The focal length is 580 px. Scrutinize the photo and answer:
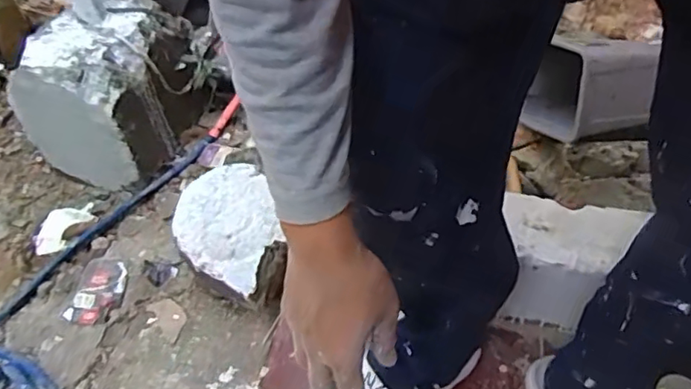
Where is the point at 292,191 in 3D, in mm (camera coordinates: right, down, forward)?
(-32, -2, 364)

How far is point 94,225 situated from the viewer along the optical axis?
1116 mm

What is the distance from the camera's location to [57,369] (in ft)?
3.051

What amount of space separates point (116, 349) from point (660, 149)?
32.83 inches

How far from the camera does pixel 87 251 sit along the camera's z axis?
1078 mm

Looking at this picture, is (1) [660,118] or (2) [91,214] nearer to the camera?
(1) [660,118]

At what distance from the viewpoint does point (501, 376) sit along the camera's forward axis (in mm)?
844

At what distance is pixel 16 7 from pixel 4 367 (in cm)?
92.3

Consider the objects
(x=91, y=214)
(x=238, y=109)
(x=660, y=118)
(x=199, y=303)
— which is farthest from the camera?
(x=238, y=109)

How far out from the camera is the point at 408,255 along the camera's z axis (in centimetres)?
54.3

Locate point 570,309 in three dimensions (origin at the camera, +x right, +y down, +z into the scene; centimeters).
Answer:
(34.3, 17.5, 86.3)

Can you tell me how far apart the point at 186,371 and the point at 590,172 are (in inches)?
31.11

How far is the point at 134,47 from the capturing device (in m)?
1.077

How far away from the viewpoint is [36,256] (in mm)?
1083

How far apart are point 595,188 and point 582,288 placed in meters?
0.324

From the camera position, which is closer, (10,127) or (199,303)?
(199,303)

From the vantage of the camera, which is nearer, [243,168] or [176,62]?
[243,168]

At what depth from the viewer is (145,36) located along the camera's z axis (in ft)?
3.608

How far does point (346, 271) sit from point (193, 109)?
3.256ft

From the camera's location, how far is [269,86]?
348 mm

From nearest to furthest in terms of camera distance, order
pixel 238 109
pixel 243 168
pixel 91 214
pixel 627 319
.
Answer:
1. pixel 627 319
2. pixel 243 168
3. pixel 91 214
4. pixel 238 109

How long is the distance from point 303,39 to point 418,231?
0.246 meters

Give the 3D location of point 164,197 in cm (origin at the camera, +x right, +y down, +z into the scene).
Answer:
(-34.3, 0.6, 114.9)
